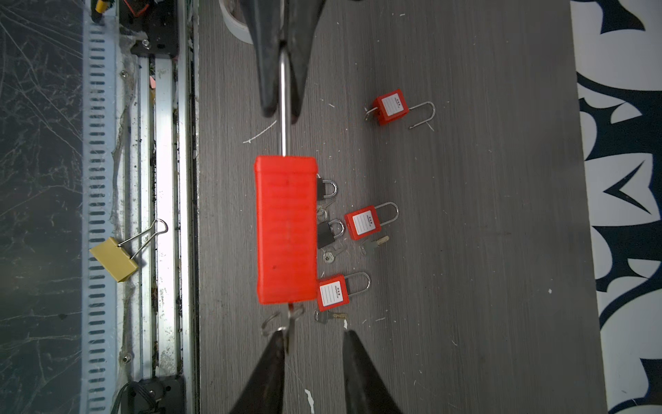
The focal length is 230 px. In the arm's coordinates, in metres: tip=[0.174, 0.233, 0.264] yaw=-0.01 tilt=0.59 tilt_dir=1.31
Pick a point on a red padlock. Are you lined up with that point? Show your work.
Red padlock: pixel (286, 229)
Going straight down, the gripper lands at: (285, 264)
Error right in the picture ≈ -0.012 m
Error up in the picture ≈ 0.042 m
Picture right, in the arm's axes = (cos(yaw), sin(yaw)) = (cos(-0.01), sin(-0.01)) = (1.000, -0.010)
Picture up, in the arm's axes = (-sin(yaw), cos(yaw)) = (0.010, 1.000)
Move = error right × picture right + error up × picture up = -0.012 × (1.000, -0.010) + 0.042 × (0.010, 1.000) = (-0.012, 0.042) m
New position = tip + move = (0.174, 0.233) + (-0.012, 0.042) = (0.162, 0.275) m
Length of the move = √((-0.012)² + 0.042²) = 0.044 m
Lined up (within 0.02 m)? 0.044 ≥ 0.02, so no
